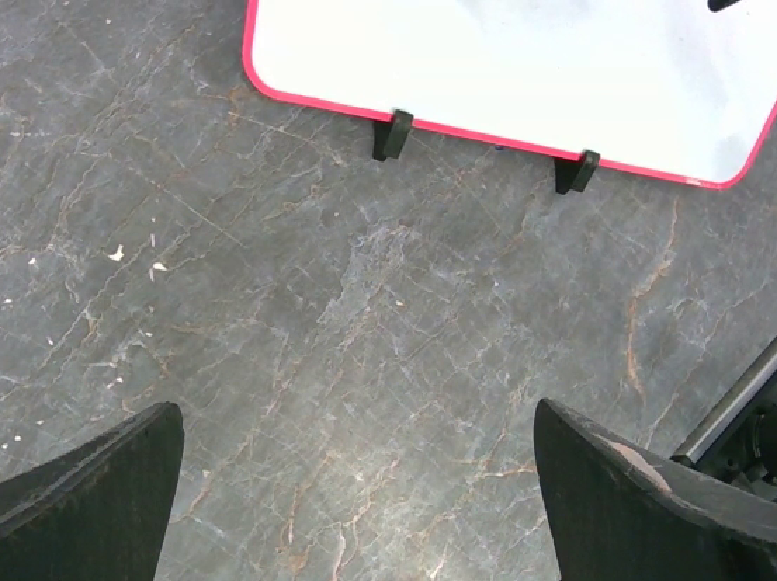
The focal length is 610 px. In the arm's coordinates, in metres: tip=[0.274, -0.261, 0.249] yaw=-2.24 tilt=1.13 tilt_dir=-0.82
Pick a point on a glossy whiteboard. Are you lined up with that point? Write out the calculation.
Glossy whiteboard: at (645, 80)
Going straight down, the gripper lands at: (238, 450)
Offset right in the picture ~ 0.275 m
Offset up in the picture ~ 0.266 m
Picture right, in the arm's axes = (cos(yaw), sin(yaw)) = (cos(-2.24), sin(-2.24)) = (-0.620, -0.784)
Picture up, in the arm's axes = (-sin(yaw), cos(yaw)) = (0.784, -0.620)
Move = offset right * picture right + offset up * picture up = 0.275 * (-0.620, -0.784) + 0.266 * (0.784, -0.620) = (0.038, -0.381) m
New position = tip + move = (0.274, -0.261) + (0.038, -0.381) = (0.312, -0.642) m
Distance to move = sqrt(0.038**2 + (-0.381)**2) = 0.383 m
Lined up (within 0.02 m)? 0.383 >= 0.02, so no
